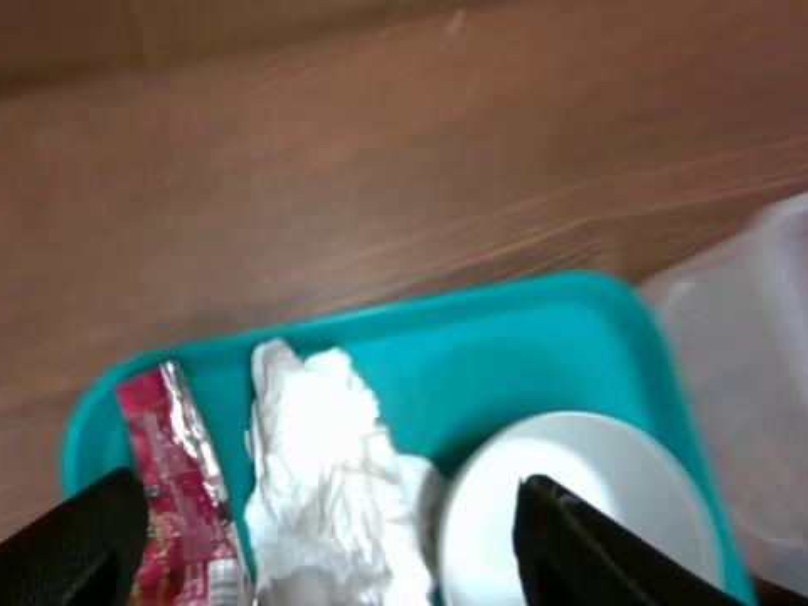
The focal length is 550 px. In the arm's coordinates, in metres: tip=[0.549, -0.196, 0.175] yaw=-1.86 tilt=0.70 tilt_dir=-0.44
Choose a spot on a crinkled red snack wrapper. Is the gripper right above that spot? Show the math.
Crinkled red snack wrapper: pixel (191, 574)
Where the gripper would land: (286, 461)
Gap right in the picture ~ -0.040 m
Gap up in the picture ~ -0.048 m
Picture right, in the arm's axes = (cos(yaw), sin(yaw)) = (cos(-1.86), sin(-1.86)) = (-0.285, -0.958)
Picture up, in the arm's axes = (-sin(yaw), cos(yaw)) = (0.958, -0.285)
Move = gap right * picture right + gap up * picture up = -0.040 * (-0.285, -0.958) + (-0.048) * (0.958, -0.285) = (-0.035, 0.052) m
Target = tip + move = (0.549, -0.196) + (-0.035, 0.052) = (0.514, -0.144) m
Distance to move = sqrt((-0.035)**2 + 0.052**2) = 0.063 m
Lined up (within 0.02 m)? 0.063 >= 0.02, so no
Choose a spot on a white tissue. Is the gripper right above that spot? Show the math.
White tissue: pixel (344, 502)
Where the gripper would land: (286, 461)
Gap right in the picture ~ 0.024 m
Gap up in the picture ~ -0.016 m
Picture right, in the arm's axes = (cos(yaw), sin(yaw)) = (cos(-1.86), sin(-1.86)) = (-0.285, -0.958)
Picture up, in the arm's axes = (-sin(yaw), cos(yaw)) = (0.958, -0.285)
Move = gap right * picture right + gap up * picture up = 0.024 * (-0.285, -0.958) + (-0.016) * (0.958, -0.285) = (-0.022, -0.018) m
Target = tip + move = (0.549, -0.196) + (-0.022, -0.018) = (0.527, -0.214) m
Distance to move = sqrt((-0.022)**2 + (-0.018)**2) = 0.028 m
Lined up (within 0.02 m)? 0.028 >= 0.02, so no
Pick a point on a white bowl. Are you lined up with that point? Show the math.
White bowl: pixel (576, 446)
Where the gripper would land: (286, 461)
Gap right in the picture ~ 0.138 m
Gap up in the picture ~ 0.008 m
Picture right, in the arm's axes = (cos(yaw), sin(yaw)) = (cos(-1.86), sin(-1.86)) = (-0.285, -0.958)
Picture up, in the arm's axes = (-sin(yaw), cos(yaw)) = (0.958, -0.285)
Move = gap right * picture right + gap up * picture up = 0.138 * (-0.285, -0.958) + 0.008 * (0.958, -0.285) = (-0.032, -0.134) m
Target = tip + move = (0.549, -0.196) + (-0.032, -0.134) = (0.517, -0.330) m
Distance to move = sqrt((-0.032)**2 + (-0.134)**2) = 0.138 m
Lined up (within 0.02 m)? 0.138 >= 0.02, so no
